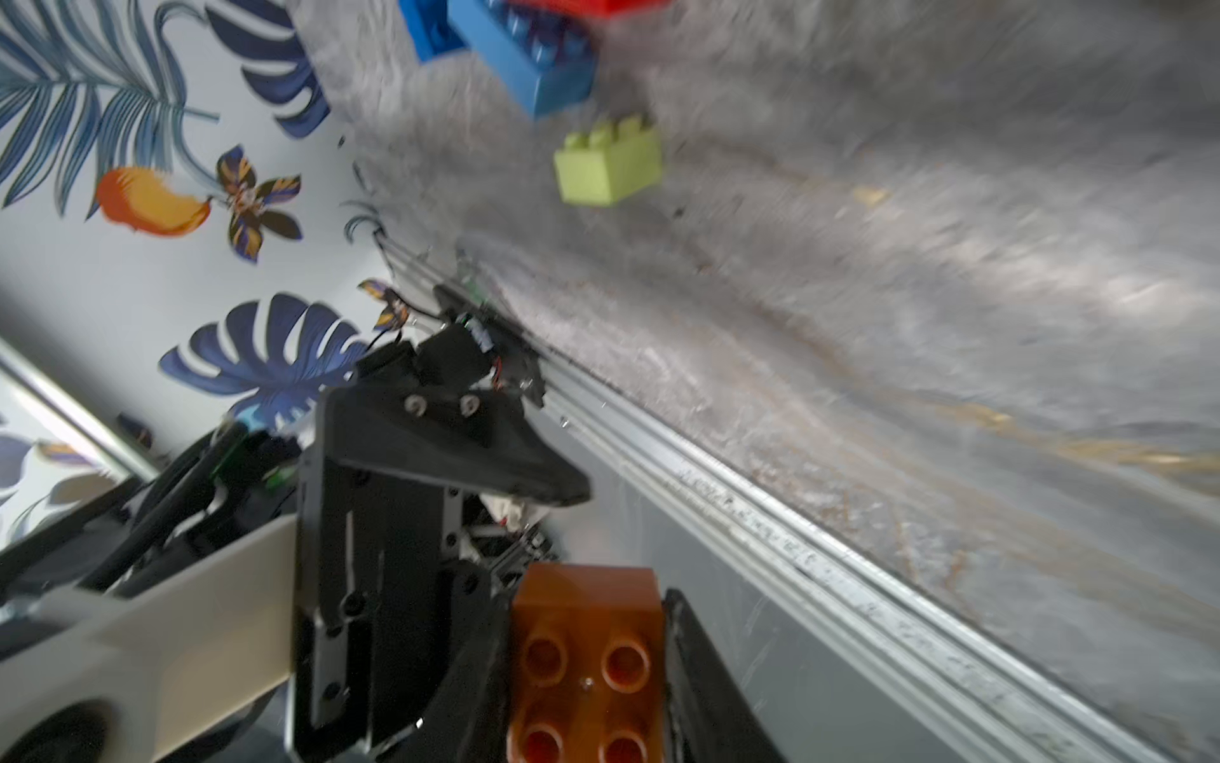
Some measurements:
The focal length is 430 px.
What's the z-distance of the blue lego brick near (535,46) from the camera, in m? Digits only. 0.162
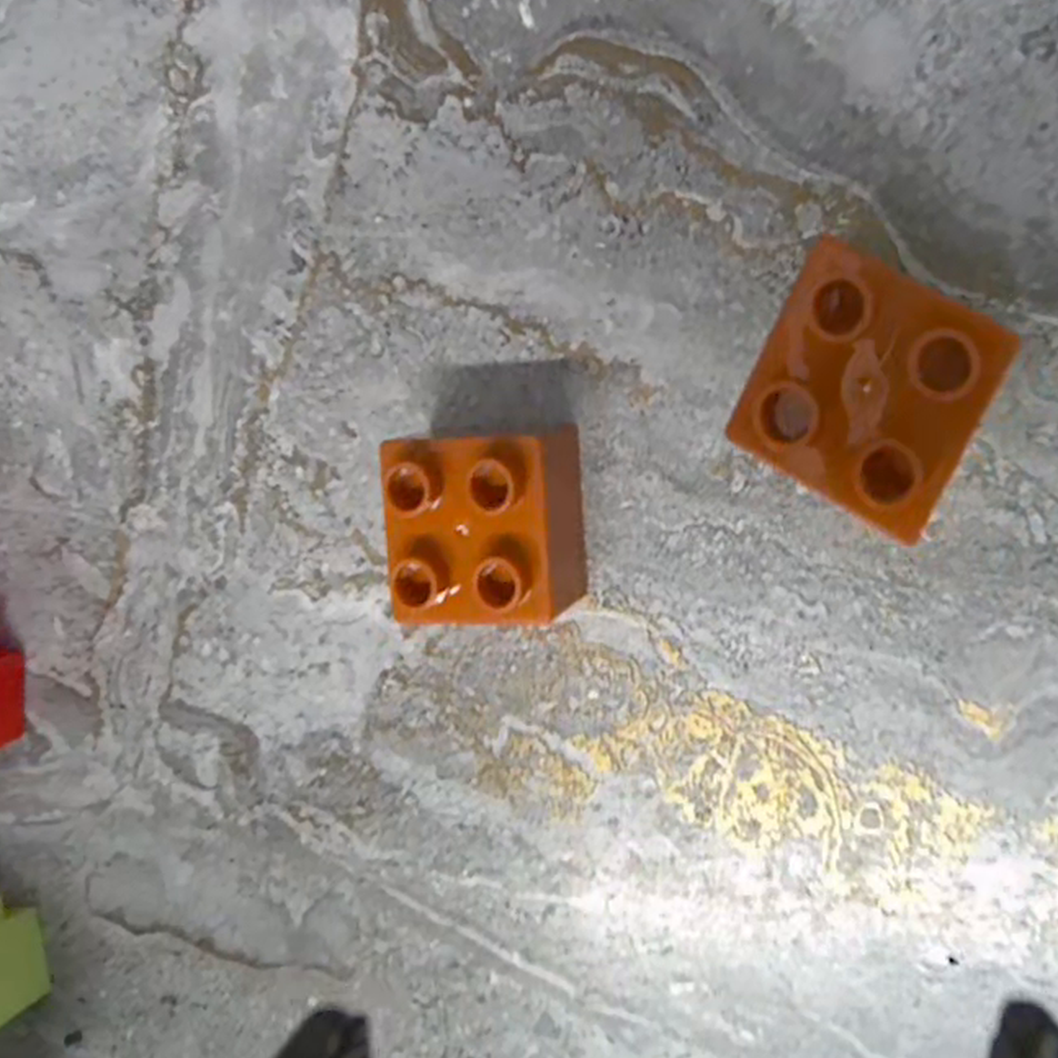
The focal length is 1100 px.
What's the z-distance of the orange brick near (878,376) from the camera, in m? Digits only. 0.155
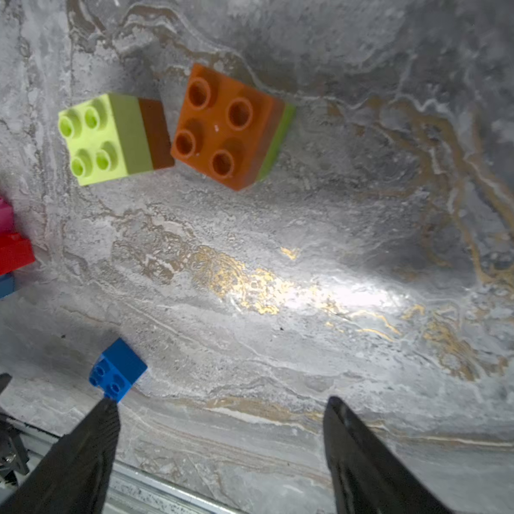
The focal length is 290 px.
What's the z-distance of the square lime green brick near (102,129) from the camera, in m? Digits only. 0.123
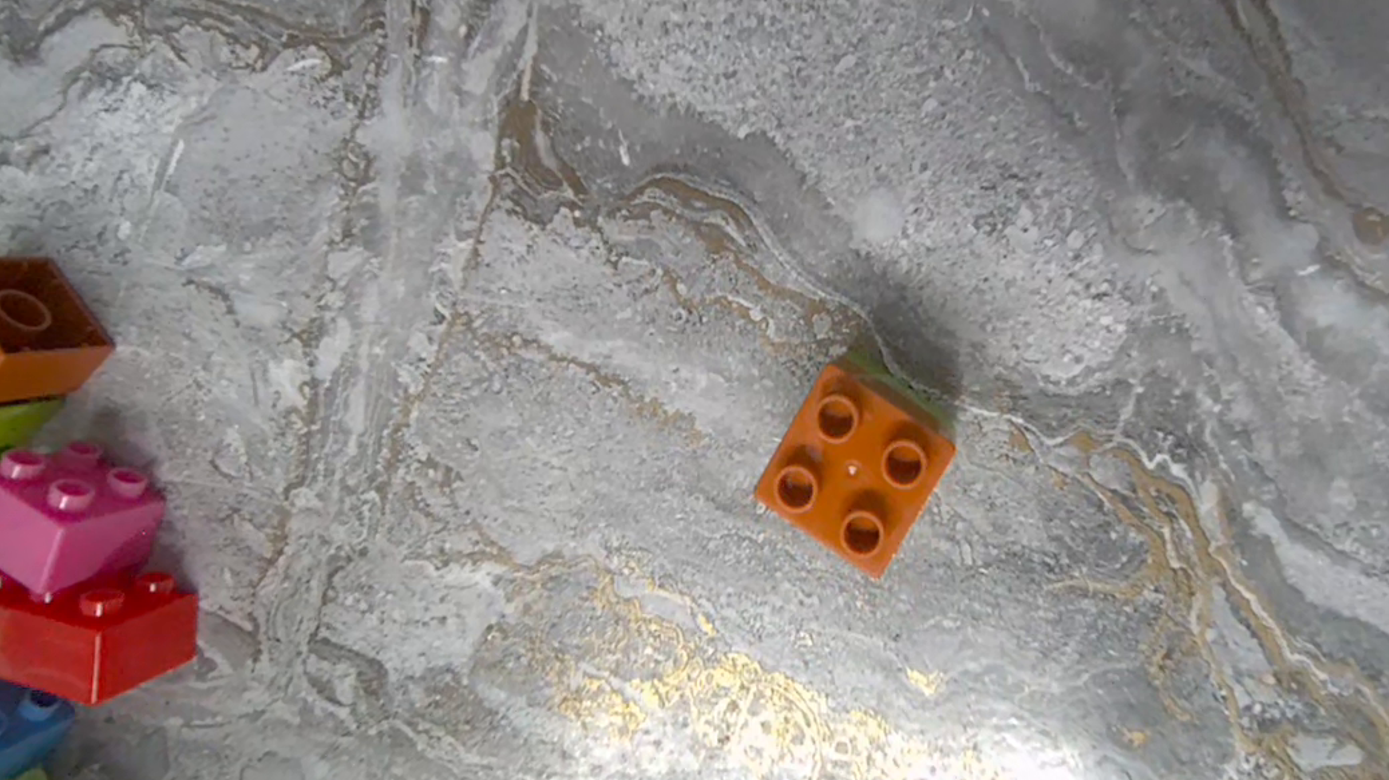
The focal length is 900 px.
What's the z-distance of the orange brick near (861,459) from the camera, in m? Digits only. 0.185
